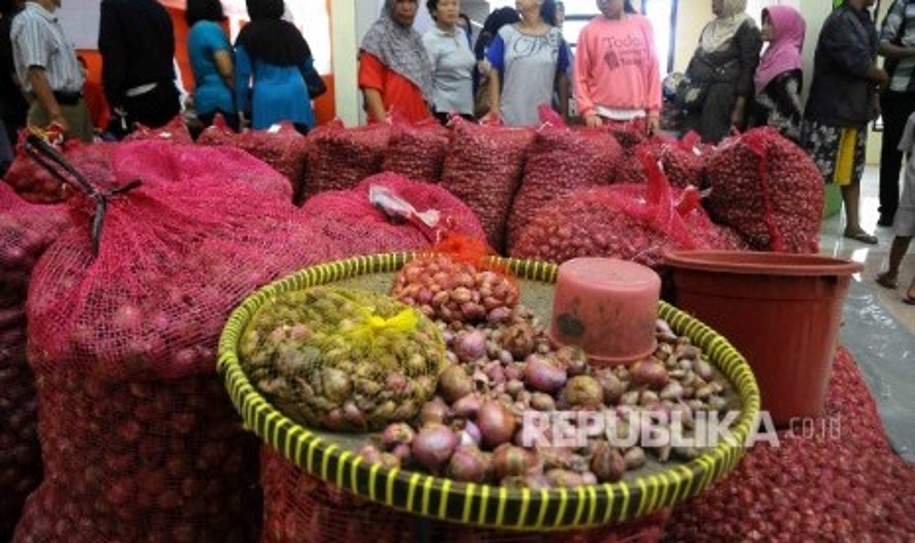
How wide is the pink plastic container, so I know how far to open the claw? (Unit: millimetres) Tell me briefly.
119 millimeters, roughly.
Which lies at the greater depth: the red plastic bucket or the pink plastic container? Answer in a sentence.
The red plastic bucket, it's more distant.
